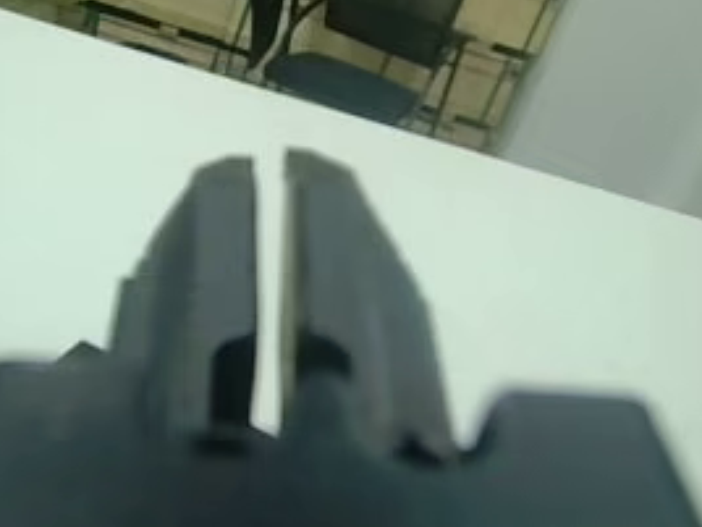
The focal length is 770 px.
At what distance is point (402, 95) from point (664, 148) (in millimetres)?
956

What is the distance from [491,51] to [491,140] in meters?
0.33

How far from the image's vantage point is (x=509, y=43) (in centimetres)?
280.4

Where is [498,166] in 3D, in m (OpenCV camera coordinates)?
(0.125, -0.083, 0.673)

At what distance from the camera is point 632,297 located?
49.7 cm

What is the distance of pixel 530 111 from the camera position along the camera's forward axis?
2.71 metres

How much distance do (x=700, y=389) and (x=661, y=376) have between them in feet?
0.07

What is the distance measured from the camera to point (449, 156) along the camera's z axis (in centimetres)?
64.9

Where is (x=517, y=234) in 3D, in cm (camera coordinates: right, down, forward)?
(10.9, -2.0, 52.8)

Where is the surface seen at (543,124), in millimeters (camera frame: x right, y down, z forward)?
(657, -480, 2735)

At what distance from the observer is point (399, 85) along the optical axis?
2.68 meters

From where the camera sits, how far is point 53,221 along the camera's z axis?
0.33 meters

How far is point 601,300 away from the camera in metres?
0.47

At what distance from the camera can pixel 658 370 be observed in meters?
0.41

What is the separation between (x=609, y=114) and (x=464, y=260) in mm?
2451

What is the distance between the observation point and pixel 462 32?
2.67m
